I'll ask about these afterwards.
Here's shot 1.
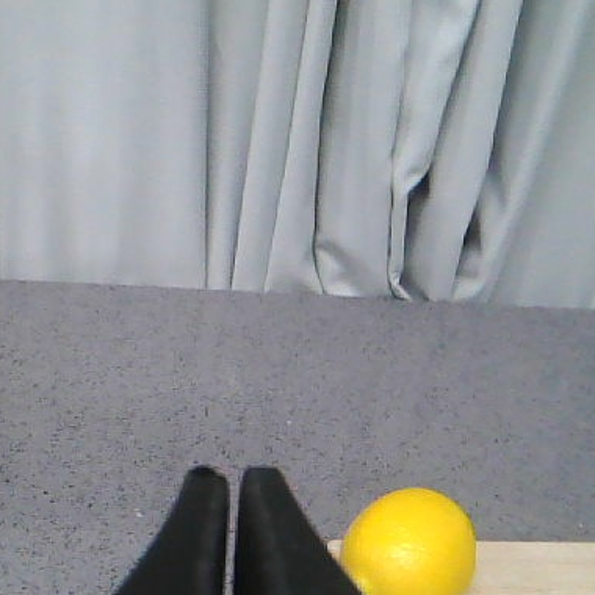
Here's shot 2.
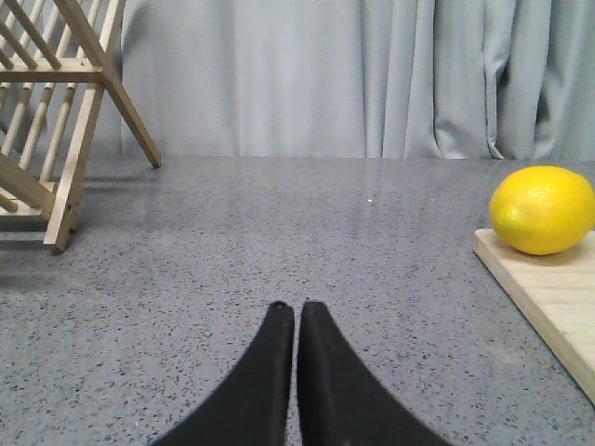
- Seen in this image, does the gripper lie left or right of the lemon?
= left
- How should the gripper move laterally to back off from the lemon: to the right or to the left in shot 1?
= left
